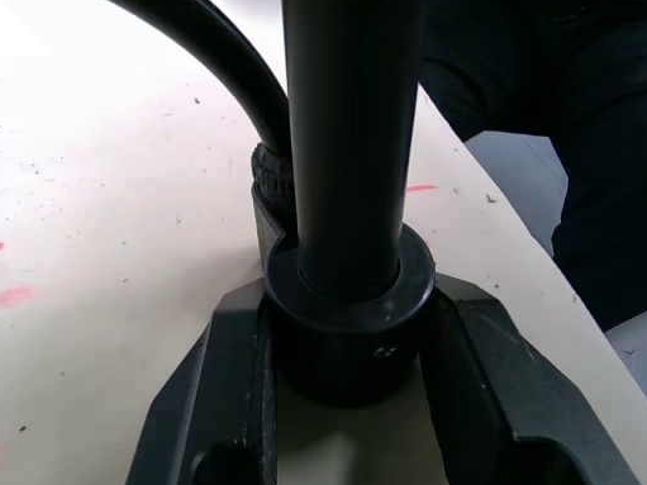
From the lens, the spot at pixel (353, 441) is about 8.5 cm away.
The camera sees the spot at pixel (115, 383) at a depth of 8.6 cm.
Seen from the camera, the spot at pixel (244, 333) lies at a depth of 7.2 cm.
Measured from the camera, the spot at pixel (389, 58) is 5.5 cm away.
